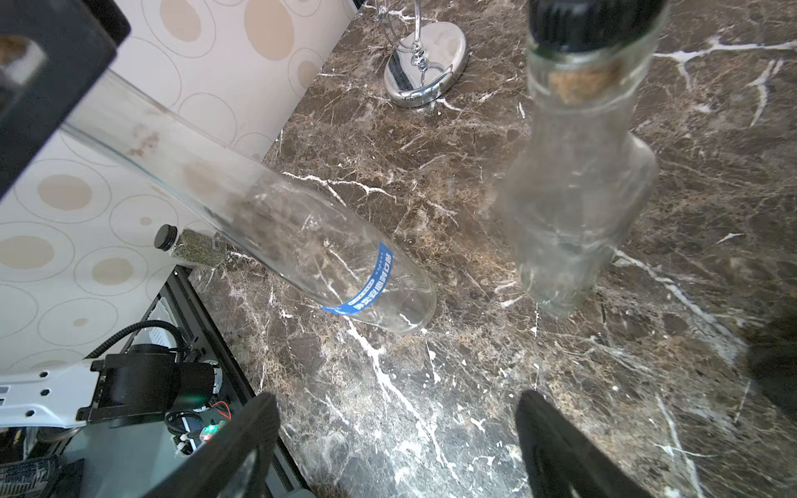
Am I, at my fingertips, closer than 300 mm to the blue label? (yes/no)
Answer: Yes
